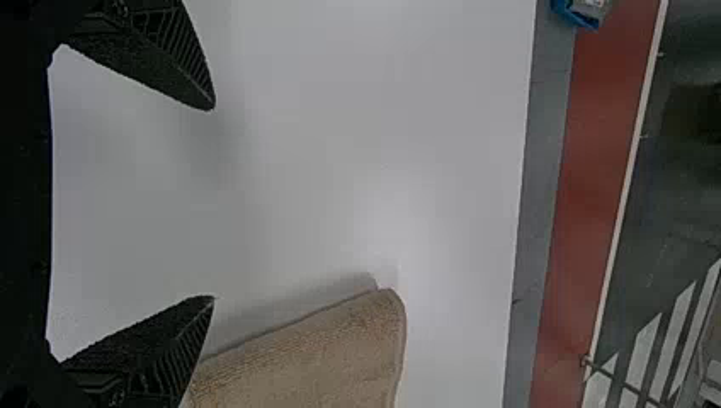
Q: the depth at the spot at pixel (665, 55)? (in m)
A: 2.4 m
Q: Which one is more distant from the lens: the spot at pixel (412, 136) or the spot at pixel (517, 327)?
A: the spot at pixel (517, 327)
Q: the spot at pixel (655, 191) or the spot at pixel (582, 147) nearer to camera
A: the spot at pixel (582, 147)
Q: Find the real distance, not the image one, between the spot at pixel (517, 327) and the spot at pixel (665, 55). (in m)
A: 2.0 m
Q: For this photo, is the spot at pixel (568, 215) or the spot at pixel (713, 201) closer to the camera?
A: the spot at pixel (568, 215)
